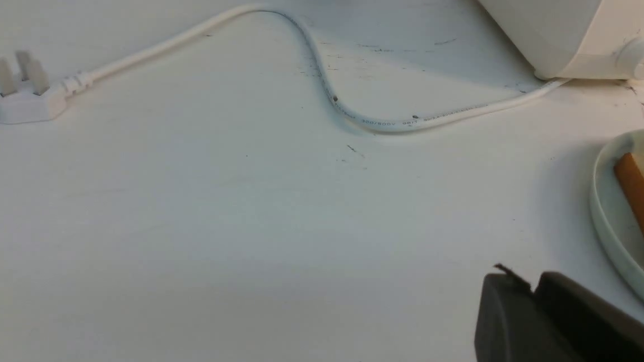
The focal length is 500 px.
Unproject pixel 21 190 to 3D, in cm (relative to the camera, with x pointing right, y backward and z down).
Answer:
(-14.3, -24.5, 0.4)

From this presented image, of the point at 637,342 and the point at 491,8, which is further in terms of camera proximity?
the point at 491,8

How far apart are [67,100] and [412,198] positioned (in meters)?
0.207

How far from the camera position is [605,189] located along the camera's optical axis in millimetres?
322

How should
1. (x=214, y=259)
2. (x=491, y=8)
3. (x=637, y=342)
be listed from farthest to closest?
(x=491, y=8), (x=214, y=259), (x=637, y=342)

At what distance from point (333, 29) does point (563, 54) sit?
0.577 feet

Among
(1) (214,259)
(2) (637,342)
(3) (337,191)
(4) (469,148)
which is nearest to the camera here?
(2) (637,342)

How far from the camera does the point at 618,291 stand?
10.53 inches

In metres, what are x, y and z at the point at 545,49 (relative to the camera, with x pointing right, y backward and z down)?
(0.170, -0.384, -0.100)

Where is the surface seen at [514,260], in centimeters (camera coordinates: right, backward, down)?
(10.3, -27.1, 4.3)

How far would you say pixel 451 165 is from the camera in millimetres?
319

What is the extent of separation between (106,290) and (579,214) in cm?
26.4

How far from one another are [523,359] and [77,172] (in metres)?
0.238

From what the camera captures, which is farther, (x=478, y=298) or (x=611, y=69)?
(x=611, y=69)

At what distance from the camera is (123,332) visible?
0.671 feet

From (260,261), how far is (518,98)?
25.1cm

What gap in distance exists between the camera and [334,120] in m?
0.329

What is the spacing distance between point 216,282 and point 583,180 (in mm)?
246

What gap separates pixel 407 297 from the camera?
241 millimetres

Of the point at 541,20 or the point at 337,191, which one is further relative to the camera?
the point at 541,20

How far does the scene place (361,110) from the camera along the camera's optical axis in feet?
1.120

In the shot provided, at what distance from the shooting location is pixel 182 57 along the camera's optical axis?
34.6cm

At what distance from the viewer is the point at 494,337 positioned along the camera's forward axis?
0.346 ft
